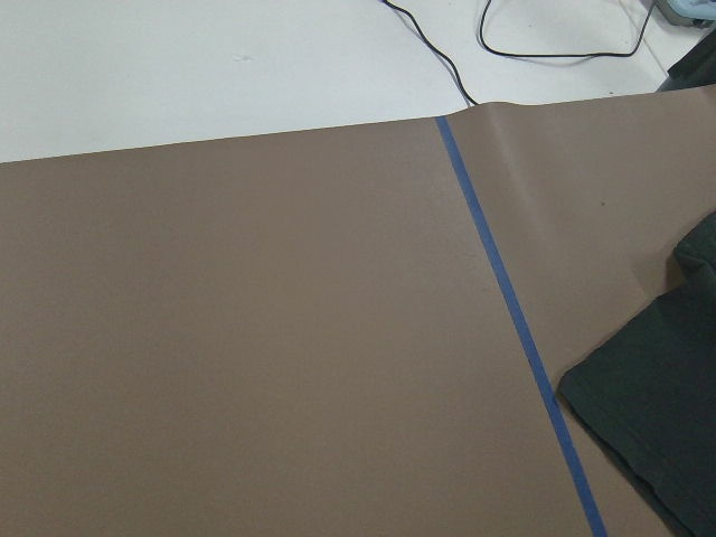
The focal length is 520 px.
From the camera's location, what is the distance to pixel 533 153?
1.561ft

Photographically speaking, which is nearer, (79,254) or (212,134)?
(79,254)

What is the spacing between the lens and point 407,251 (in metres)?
0.41

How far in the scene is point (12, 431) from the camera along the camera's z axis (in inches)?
12.69

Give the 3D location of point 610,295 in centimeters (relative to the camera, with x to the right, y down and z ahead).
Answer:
(20.6, 2.0, 42.7)

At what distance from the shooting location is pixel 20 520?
0.30 meters

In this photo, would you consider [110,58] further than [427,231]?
Yes

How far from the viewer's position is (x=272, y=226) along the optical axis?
0.41 meters

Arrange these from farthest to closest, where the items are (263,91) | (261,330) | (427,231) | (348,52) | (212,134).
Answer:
(348,52), (263,91), (212,134), (427,231), (261,330)

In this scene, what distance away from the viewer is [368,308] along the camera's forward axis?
0.39m

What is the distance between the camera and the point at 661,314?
0.42m

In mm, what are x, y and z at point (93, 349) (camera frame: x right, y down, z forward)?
(-178, 53, 350)

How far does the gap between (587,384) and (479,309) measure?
9.6 cm

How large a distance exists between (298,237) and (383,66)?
33.1cm

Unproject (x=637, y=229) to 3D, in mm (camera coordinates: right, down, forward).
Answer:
(245, -37, 458)

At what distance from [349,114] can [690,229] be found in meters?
0.36

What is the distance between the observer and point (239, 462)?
1.095 feet

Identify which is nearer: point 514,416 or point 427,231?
point 514,416

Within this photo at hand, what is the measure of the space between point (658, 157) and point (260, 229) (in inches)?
15.09

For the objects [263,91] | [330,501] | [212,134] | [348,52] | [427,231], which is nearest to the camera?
[330,501]

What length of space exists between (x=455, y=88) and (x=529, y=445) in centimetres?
44.2

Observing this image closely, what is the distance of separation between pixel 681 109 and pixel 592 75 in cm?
18.7

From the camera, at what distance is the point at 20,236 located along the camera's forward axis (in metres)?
0.38
